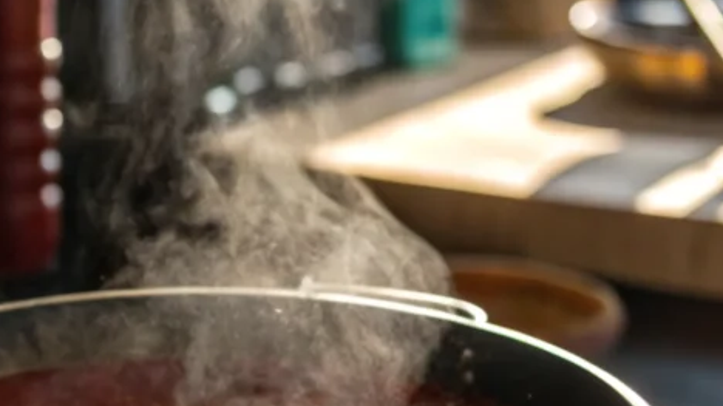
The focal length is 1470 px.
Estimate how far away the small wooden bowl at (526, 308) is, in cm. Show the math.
Edges: (447, 262), (625, 329)
Physical size ≈ 16.3 cm
Size in the image = √((625 - 447)² + (329 - 262)²) = 190 px
Distance from the camera = focal length · physical size / size in the image = 1470 · 16.3 / 190 = 126.1 cm
